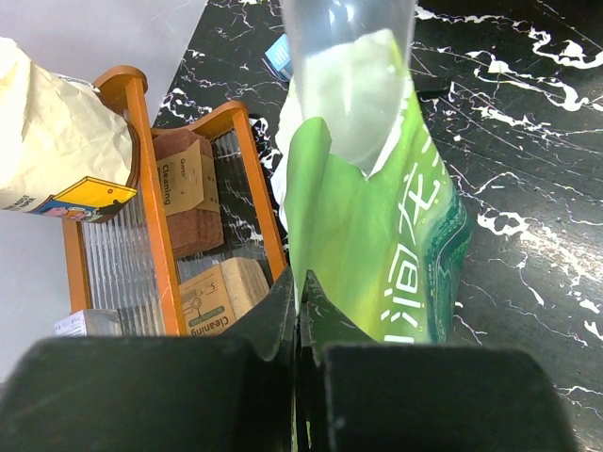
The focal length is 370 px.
Of the point at (580, 242) and the point at (86, 274), the more remote from the camera is the point at (86, 274).
The depth of the point at (267, 120) is 49.2 cm.
The depth of the point at (129, 225) is 37.3 cm.
The distance from the camera to the point at (363, 112) is 18.0 cm.
